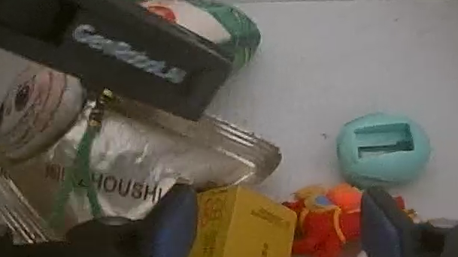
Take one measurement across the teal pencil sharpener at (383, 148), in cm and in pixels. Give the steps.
Actual size ≈ 3.8 cm
Edges: (337, 151), (429, 146)
Apparent size = √((429 - 337)² + (151 - 146)²) = 92 px
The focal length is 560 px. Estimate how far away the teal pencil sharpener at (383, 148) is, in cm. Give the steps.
Distance = focal length · actual size / apparent size = 560 · 3.8 / 92 = 23.1 cm
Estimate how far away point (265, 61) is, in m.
0.28
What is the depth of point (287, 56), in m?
0.28
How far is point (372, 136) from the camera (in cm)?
22.8
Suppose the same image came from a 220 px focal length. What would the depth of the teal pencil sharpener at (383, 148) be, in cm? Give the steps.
Distance = focal length · actual size / apparent size = 220 · 3.8 / 92 = 9.1 cm
